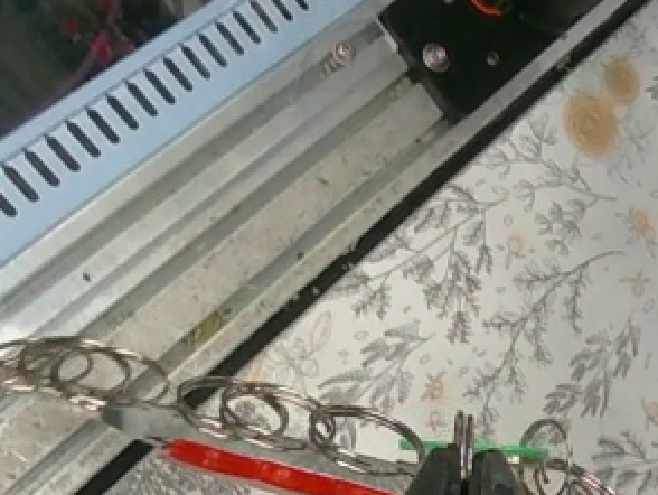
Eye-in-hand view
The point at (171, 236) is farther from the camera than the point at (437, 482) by 29.7 cm.
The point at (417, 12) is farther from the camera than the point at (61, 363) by 9.1 cm.
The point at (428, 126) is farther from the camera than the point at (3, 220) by 8.4 cm.
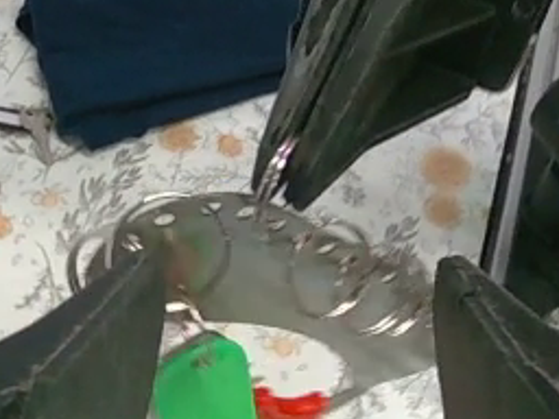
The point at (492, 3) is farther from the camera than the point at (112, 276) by 7.7 cm.
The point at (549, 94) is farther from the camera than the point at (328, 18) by 34.8 cm.
